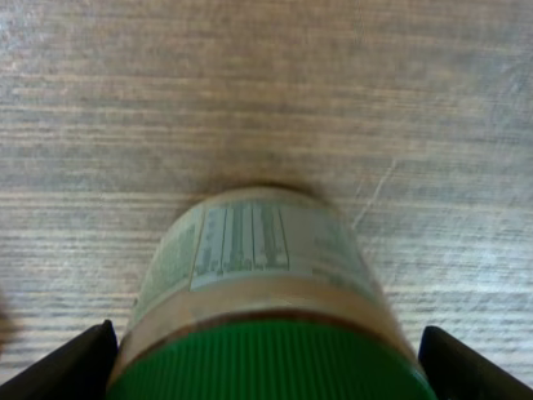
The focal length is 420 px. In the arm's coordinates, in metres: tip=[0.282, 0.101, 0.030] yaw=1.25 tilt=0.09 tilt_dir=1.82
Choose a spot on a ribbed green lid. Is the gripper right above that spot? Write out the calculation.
Ribbed green lid: at (272, 372)
Where the gripper would land: (257, 251)
Offset right in the image ≈ -0.001 m
Offset up in the image ≈ 0.020 m (measured in the arm's xy plane; from this camera angle, the point appears below the landing spot)
Image right, in the arm's axes = (cos(yaw), sin(yaw)) = (cos(1.25), sin(1.25)) = (0.315, 0.949)
Image up, in the arm's axes = (-sin(yaw), cos(yaw)) = (-0.949, 0.315)
Move = offset right · image right + offset up · image up = -0.001 · (0.315, 0.949) + 0.020 · (-0.949, 0.315) = (-0.019, 0.005) m
Target = tip + move = (0.282, 0.101) + (-0.019, 0.005) = (0.263, 0.106) m
Length of the move = √((-0.019)² + 0.005²) = 0.01965 m
Lined up (within 0.02 m)? 0.01965 < 0.02, so yes
